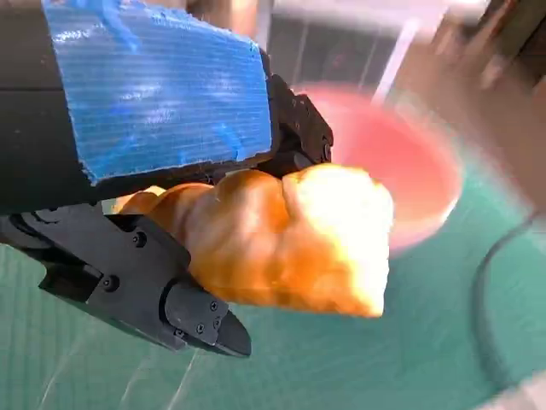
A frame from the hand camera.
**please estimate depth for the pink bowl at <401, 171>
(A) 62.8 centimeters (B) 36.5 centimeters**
B

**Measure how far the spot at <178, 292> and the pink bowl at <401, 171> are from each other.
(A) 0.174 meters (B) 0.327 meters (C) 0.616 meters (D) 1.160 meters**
B

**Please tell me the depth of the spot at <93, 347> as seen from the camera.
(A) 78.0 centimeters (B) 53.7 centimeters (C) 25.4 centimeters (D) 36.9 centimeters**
C

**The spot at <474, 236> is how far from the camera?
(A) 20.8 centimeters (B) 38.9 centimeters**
B

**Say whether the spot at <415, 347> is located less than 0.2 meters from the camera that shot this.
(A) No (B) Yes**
A

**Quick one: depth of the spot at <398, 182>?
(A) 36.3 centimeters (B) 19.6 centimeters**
A

